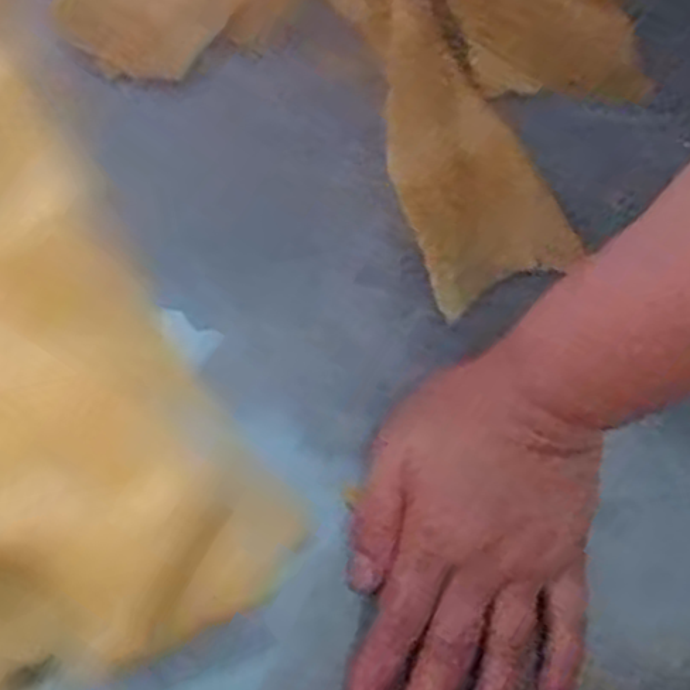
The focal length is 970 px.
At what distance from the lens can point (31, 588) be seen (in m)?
0.331

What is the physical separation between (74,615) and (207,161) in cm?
22.7

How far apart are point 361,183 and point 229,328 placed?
9.6cm

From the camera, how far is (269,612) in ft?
1.405

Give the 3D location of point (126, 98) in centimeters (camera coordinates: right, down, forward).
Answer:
(-10.5, -11.9, 44.6)

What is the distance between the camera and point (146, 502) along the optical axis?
1.118 ft

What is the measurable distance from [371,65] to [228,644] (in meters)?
0.277

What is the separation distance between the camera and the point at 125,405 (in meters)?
0.346

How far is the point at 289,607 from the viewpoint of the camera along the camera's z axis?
1.406 ft

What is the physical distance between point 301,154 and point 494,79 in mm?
107

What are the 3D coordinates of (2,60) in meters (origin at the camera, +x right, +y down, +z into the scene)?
(-0.145, -0.121, 0.384)

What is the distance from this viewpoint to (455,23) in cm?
50.1

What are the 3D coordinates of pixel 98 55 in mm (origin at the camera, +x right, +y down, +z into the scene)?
(-119, -140, 444)

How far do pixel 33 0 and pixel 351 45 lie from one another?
0.516ft

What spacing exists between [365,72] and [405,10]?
0.041m

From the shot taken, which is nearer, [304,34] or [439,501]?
[439,501]

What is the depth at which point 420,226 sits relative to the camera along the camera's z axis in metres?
0.461

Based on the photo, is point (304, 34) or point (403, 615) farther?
point (304, 34)

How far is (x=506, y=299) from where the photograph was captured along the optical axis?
1.493ft

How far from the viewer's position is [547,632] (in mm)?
427
